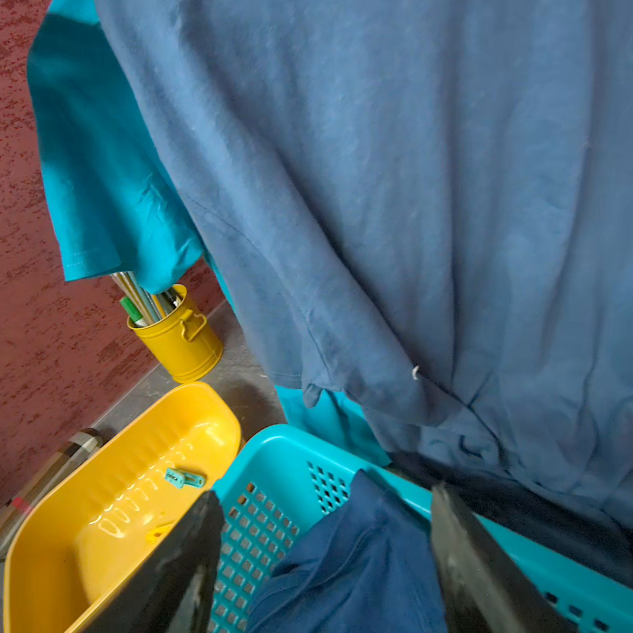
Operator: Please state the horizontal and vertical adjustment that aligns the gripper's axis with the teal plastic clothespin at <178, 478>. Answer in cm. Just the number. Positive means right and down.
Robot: (-16.6, 25.4)
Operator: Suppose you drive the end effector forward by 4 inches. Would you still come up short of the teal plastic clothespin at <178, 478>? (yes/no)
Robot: yes
